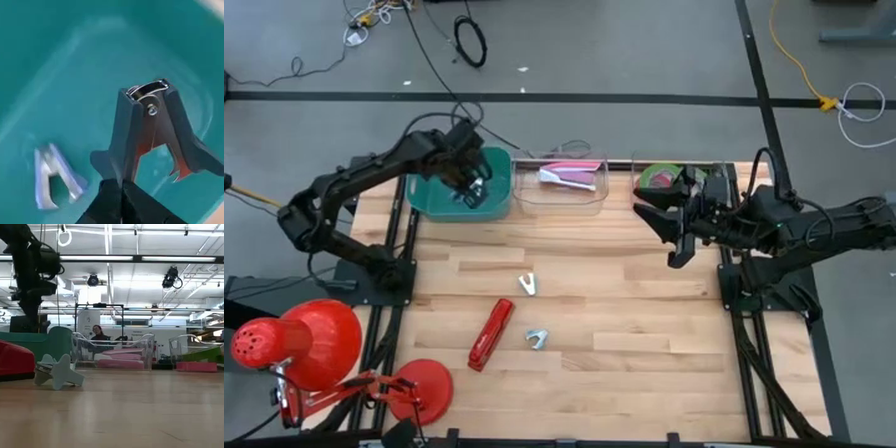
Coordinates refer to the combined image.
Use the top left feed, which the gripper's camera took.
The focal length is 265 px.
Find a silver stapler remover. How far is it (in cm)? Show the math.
Location: (43, 186)
Opposite edges: (35, 176), (80, 176)
Size in pixels = 80 - 35 = 45 px
Real size ≈ 3.9 cm
Depth = focal length * real size / size in pixels = 265 * 3.9 / 45 = 23.0 cm
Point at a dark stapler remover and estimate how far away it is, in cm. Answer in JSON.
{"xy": [155, 134], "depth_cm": 12.2}
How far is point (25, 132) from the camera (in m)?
0.24
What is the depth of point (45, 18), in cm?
19.4
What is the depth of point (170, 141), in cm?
12.8
